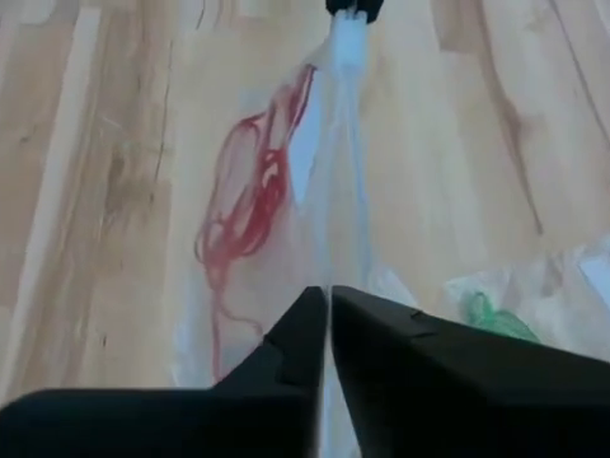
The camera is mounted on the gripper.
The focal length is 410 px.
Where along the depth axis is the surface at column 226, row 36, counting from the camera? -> The camera is 34.1 cm from the surface at column 226, row 36.
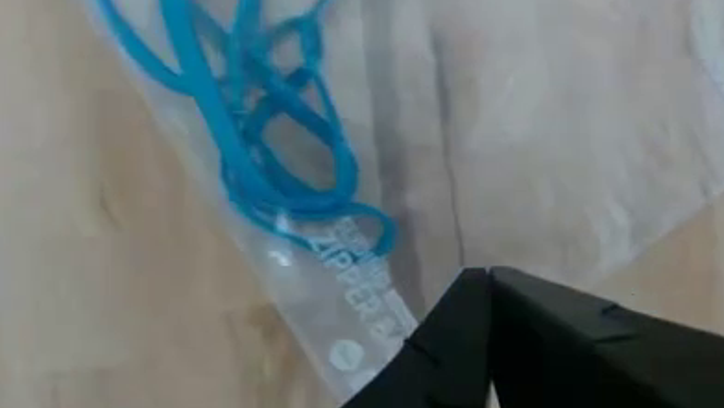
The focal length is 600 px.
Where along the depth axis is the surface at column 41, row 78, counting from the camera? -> The camera is 14.3 cm from the surface at column 41, row 78.
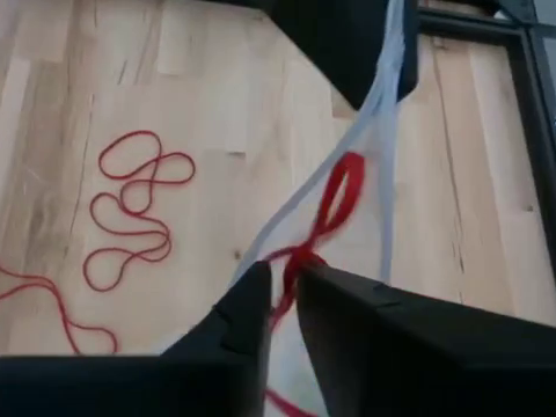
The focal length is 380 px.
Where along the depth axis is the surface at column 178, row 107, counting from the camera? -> The camera is 35.0 cm from the surface at column 178, row 107.
